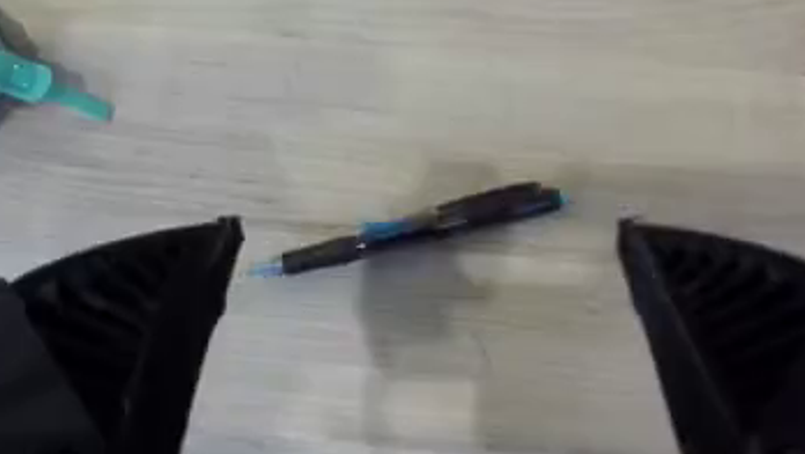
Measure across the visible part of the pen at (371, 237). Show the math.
Physical span: about 14.4 cm
Edges: (252, 267), (557, 192)
Span in pixels = sqrt((557 - 252)^2 + (267 - 192)^2) = 314 px
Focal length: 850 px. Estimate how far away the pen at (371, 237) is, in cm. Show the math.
Depth = focal length * physical span / span in pixels = 850 * 14.4 / 314 = 39.0 cm
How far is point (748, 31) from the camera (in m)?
0.377
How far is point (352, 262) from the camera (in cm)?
38.8
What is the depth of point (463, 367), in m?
0.379
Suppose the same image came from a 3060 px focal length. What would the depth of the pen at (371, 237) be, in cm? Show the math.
Depth = focal length * physical span / span in pixels = 3060 * 14.4 / 314 = 140.3 cm
